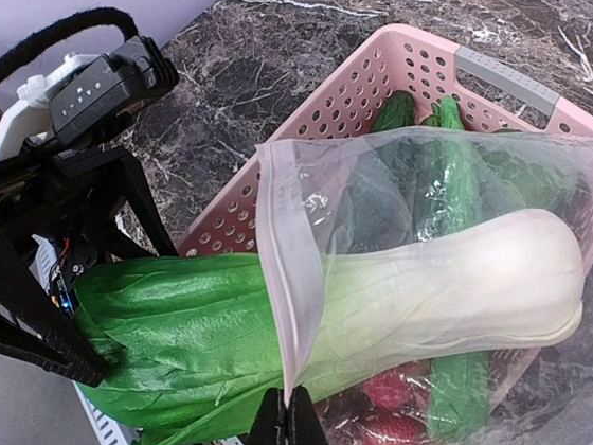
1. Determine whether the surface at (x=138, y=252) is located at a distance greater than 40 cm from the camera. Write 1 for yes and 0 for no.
0
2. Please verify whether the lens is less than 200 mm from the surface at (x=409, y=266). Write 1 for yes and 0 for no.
1
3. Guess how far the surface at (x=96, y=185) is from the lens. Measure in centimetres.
19.4 cm
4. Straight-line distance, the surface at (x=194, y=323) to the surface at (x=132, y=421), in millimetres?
61 mm
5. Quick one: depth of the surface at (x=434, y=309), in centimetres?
11.9 cm
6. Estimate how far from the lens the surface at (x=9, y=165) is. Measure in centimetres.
12.4 cm
